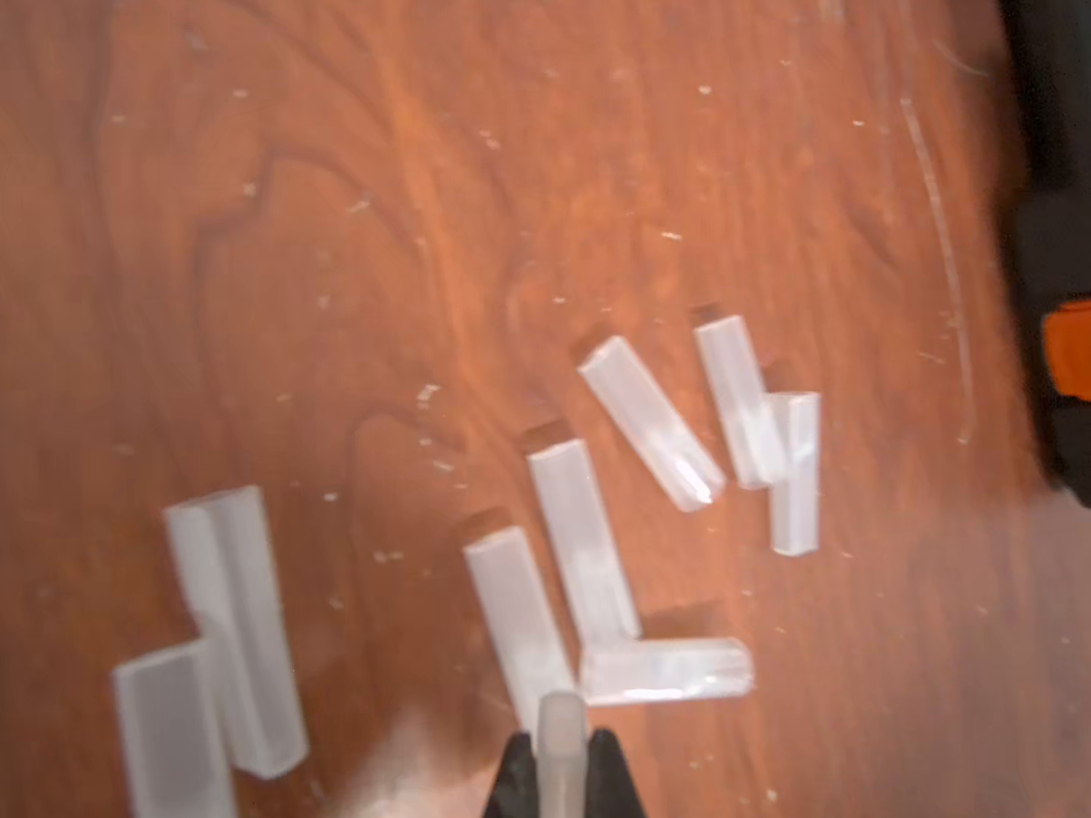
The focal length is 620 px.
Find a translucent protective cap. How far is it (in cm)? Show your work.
Location: (619, 377)
Edge pixels: (596, 348), (709, 502)
Size in the image = sqrt((709 - 596)**2 + (502 - 348)**2) = 191 px
True size ~ 4.5 cm
Depth = focal length * true size / size in the image = 620 * 4.5 / 191 = 14.6 cm
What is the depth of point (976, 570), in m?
0.23
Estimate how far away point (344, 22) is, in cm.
11.8
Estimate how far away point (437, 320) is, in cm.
12.4
